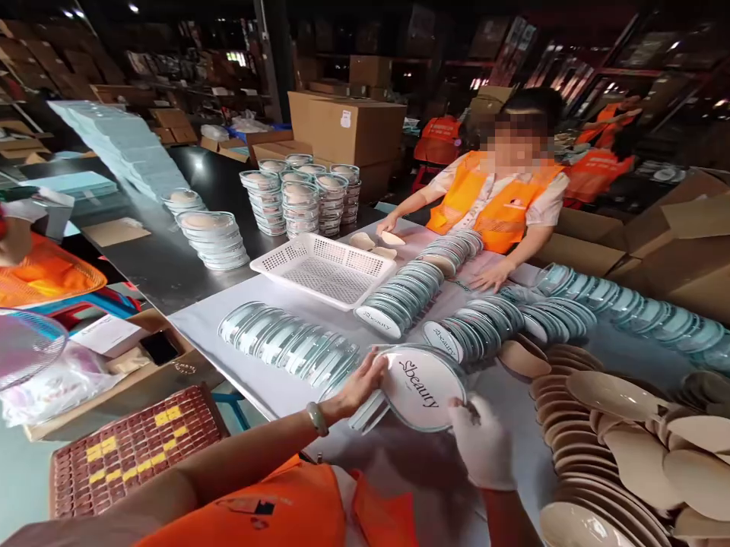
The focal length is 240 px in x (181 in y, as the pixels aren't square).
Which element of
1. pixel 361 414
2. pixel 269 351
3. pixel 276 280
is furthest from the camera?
pixel 276 280

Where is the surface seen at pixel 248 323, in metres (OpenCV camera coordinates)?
(-0.297, 0.169, 0.605)

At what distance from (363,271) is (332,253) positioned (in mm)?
162

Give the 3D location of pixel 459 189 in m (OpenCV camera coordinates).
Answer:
(0.381, -0.450, 0.990)

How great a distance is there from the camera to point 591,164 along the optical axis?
2.374 meters

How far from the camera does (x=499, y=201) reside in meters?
0.926

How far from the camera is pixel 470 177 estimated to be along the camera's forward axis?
947 mm

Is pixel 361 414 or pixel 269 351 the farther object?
pixel 269 351

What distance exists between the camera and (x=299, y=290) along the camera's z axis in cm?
83.5

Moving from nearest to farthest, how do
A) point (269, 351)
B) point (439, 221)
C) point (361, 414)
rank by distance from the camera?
point (361, 414)
point (269, 351)
point (439, 221)

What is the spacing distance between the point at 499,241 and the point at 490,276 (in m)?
0.302

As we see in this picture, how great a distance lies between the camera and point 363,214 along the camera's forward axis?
2.784 meters

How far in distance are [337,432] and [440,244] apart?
2.766 ft

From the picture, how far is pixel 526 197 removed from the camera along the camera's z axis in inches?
34.52

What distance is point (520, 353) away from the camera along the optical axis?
64.1cm

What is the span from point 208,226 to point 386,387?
807 millimetres

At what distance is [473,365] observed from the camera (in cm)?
68.2

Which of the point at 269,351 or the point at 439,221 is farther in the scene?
the point at 439,221

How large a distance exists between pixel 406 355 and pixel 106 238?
1.425 metres

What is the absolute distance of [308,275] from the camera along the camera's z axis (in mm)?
944

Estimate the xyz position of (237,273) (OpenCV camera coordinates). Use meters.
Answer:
(-0.537, 0.000, 1.003)

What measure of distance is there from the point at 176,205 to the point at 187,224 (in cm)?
44.4

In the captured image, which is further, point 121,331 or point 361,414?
point 121,331
